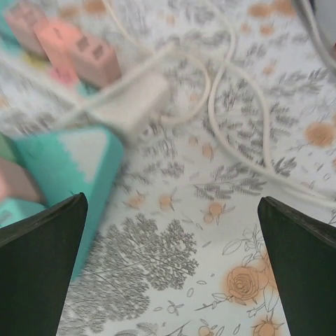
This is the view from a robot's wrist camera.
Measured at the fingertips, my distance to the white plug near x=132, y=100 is 15.5 centimetres.
